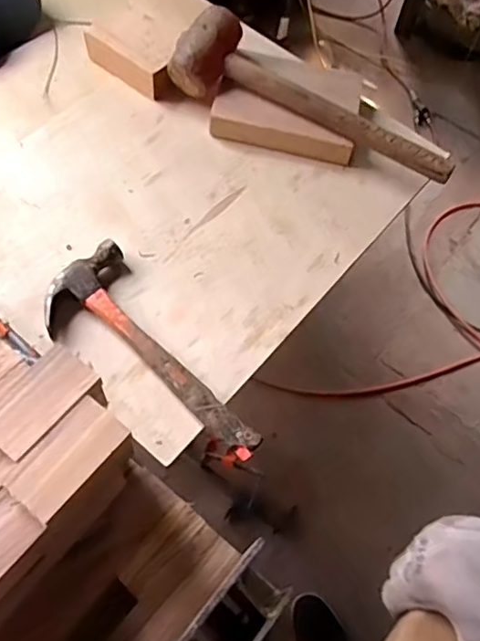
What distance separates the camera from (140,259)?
2.281 feet

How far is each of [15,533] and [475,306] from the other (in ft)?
5.154

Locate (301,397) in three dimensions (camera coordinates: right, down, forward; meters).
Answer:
(0.155, 0.194, 1.424)

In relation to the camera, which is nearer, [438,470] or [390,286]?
[438,470]

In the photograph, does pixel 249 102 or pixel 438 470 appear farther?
pixel 438 470

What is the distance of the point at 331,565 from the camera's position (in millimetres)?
1319

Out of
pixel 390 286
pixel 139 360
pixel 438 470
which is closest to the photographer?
pixel 139 360

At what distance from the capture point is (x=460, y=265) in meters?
1.727

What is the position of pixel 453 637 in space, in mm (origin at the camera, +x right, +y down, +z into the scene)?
(176, 260, 461)

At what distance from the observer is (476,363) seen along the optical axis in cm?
154.2

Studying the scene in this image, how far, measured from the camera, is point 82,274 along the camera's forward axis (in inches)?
25.55

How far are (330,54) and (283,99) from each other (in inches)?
54.41

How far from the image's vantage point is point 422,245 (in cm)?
169.1

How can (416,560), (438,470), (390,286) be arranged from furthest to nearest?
(390,286), (438,470), (416,560)

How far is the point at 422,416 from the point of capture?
145.3cm

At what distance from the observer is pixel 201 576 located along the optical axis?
47.0 centimetres

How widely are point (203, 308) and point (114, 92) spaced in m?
0.362

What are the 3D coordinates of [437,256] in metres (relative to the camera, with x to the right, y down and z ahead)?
(0.603, -0.196, 1.734)

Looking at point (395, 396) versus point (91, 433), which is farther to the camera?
point (395, 396)

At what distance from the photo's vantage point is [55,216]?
0.714 m

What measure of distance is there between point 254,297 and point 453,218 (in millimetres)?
1299

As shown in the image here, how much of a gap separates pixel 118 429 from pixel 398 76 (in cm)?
199.8

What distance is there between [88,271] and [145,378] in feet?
0.457
